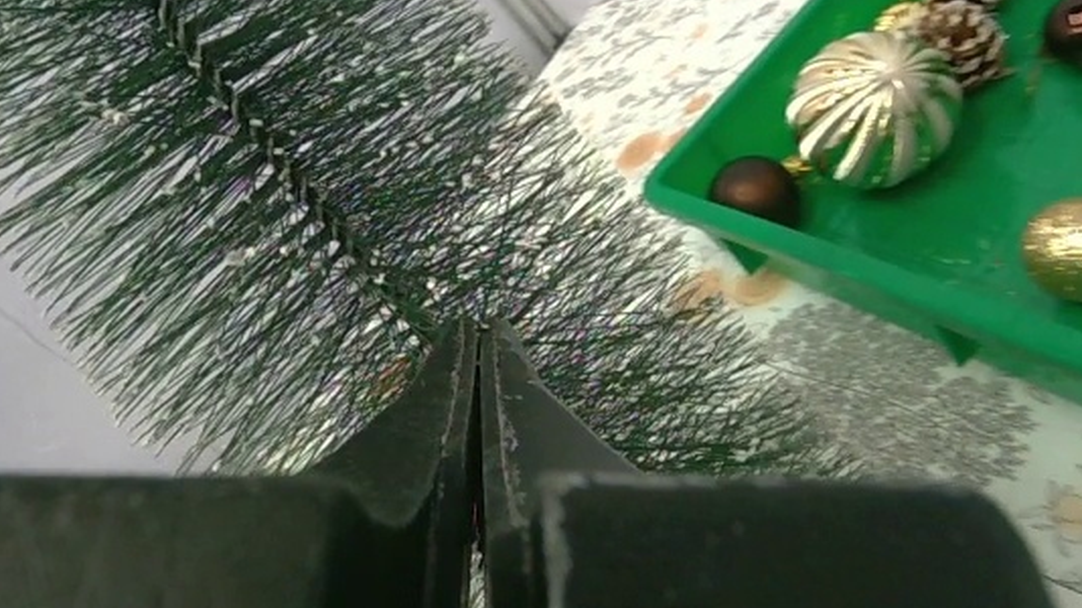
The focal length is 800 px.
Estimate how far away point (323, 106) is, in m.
0.164
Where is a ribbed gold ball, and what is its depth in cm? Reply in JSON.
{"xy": [872, 110], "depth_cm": 35.4}
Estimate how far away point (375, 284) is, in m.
0.167
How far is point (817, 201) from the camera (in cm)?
42.4
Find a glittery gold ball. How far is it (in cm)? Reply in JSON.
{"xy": [1074, 248], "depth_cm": 27.3}
